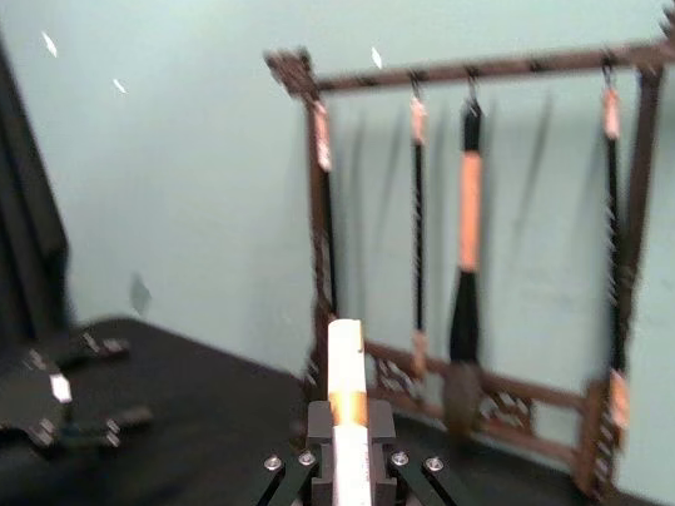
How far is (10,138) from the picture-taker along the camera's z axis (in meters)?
0.860

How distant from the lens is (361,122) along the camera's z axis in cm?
46.8

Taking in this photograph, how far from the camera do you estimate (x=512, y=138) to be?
0.388 meters

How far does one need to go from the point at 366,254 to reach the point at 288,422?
196 millimetres

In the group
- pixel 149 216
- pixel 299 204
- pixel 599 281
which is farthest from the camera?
pixel 149 216

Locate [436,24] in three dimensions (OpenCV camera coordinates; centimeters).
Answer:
(8.1, -18.8, 40.7)

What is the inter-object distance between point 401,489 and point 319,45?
43.8 centimetres

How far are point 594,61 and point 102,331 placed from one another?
2.524 feet

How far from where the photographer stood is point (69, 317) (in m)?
1.006

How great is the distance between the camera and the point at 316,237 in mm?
446

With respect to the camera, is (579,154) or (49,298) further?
(49,298)

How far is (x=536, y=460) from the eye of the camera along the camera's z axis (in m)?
0.440

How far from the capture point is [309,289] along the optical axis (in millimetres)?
571

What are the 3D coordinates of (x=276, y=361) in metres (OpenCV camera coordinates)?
(-0.079, 0.140, 0.632)

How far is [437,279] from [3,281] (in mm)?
804

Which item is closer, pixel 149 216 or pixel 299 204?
pixel 299 204

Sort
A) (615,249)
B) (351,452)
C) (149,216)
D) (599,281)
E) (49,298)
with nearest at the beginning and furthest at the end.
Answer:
(351,452), (615,249), (599,281), (149,216), (49,298)

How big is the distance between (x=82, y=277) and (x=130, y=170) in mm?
312

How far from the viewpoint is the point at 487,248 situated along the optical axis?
0.422 m

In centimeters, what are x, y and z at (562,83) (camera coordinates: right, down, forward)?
(16.2, -12.2, 35.7)

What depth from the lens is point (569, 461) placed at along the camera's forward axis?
0.365 meters

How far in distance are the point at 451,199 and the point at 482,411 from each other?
7.08 inches

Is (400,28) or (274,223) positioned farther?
(274,223)
